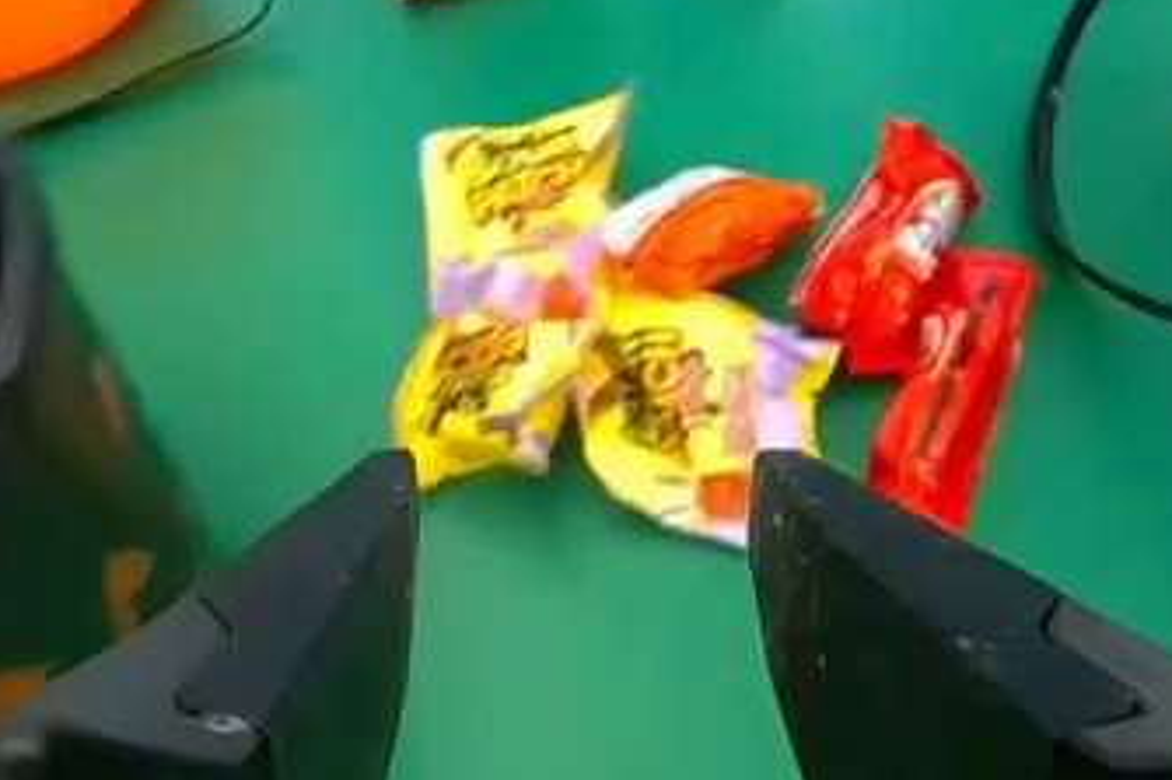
How wide is the yellow Sour Patch packet located at (481,407) where the fingers would close on it? Report lengths in centimeters. No need to be exact.
5 cm

Tell me how far it is between the yellow Sour Patch packet located at (481,407) and the red candy located at (876,253). Report lengths in centimeters. No need to be exact.
Roughly 11 cm.

